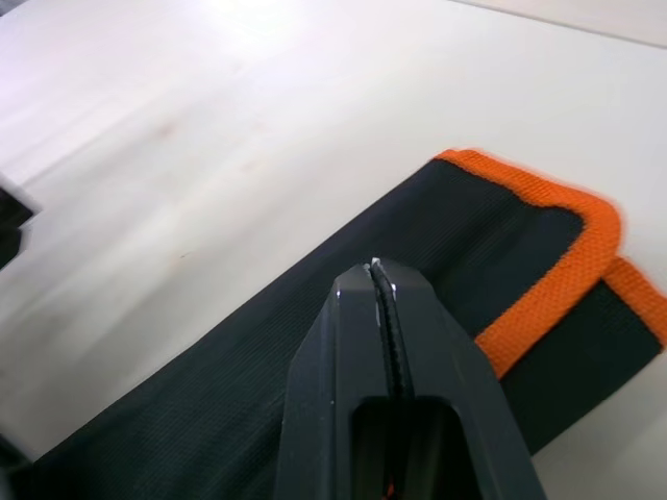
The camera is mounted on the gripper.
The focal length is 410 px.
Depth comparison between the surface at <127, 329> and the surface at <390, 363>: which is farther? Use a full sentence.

Out of the surface at <127, 329> and the surface at <390, 363>, the one further from the camera is the surface at <127, 329>.

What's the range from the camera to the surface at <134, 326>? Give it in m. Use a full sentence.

From the viewpoint of this photo, the surface at <134, 326> is 0.132 meters away.

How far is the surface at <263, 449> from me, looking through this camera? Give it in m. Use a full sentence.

Measured from the camera, the surface at <263, 449> is 0.088 meters away.

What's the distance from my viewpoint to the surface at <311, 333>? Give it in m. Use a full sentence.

Relative to the camera, the surface at <311, 333> sits at a depth of 0.069 meters.

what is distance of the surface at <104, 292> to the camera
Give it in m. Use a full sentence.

The range from the camera to the surface at <104, 292> is 0.146 meters.

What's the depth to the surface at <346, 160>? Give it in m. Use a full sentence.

In camera coordinates, the surface at <346, 160> has a depth of 0.149 meters.

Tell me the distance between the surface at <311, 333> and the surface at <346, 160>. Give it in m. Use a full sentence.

Taking depth into account, the surface at <311, 333> and the surface at <346, 160> are 0.093 meters apart.

